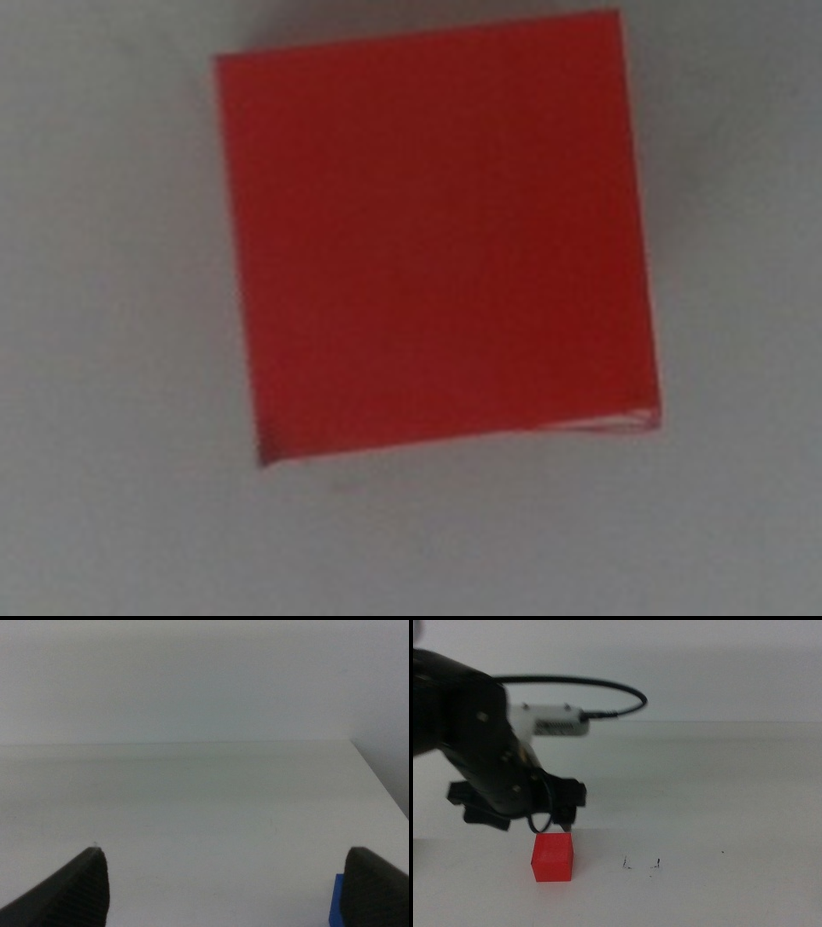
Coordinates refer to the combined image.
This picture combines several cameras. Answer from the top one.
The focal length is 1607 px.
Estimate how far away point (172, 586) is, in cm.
24.2
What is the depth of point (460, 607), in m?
0.24
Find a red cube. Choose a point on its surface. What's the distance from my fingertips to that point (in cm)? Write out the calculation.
Where the fingertips would meet: at (491, 569), depth: about 11.9 cm
Red cube: at (431, 233), depth: about 18.7 cm
Forward = object depth - fingertip depth = 18.7 - 11.9 = 6.8 cm
Right of the fingertips: about -0.5 cm
Down from the fingertips: about -2.3 cm
Total distance = sqrt(forward^2 + right^2 + down^2) = sqrt(6.8^2 + (-0.5)^2 + (-2.3)^2) = 7.2 cm
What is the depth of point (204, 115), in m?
0.24
